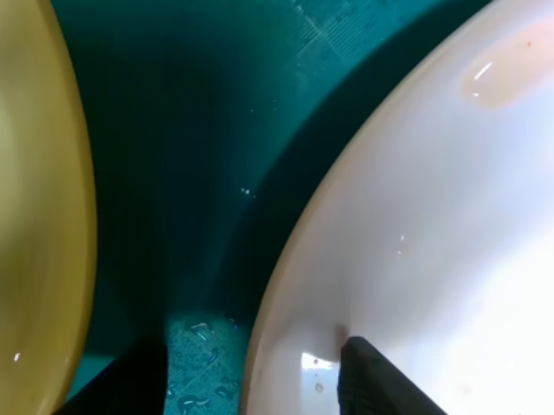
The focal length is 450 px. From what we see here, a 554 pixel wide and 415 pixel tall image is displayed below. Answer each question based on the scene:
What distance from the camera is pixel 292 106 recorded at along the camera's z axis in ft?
0.287

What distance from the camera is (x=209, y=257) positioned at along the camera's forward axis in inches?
3.69

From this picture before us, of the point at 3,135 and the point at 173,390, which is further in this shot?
the point at 173,390

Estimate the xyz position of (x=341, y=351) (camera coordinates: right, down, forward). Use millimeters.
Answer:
(14, 31, 97)

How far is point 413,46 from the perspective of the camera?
8.8cm

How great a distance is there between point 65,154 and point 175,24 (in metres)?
0.031

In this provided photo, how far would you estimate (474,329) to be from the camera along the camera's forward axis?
0.358ft

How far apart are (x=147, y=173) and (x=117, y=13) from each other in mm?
30

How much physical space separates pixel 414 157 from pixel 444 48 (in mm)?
21

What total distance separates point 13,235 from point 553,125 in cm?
11.2

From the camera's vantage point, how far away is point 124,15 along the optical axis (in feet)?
0.257

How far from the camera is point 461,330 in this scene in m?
0.108

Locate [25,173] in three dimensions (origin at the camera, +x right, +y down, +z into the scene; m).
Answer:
(-0.046, -0.006, 0.079)

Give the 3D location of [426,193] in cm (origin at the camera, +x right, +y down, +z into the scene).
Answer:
(3.1, -0.3, 9.6)

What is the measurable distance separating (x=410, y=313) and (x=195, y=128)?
0.208ft

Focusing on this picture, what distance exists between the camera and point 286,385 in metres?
0.101

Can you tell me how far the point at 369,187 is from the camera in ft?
0.302

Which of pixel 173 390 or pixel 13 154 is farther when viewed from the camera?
pixel 173 390

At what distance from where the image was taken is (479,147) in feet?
0.310

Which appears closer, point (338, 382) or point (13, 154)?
point (13, 154)

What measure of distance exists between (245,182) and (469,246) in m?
0.053
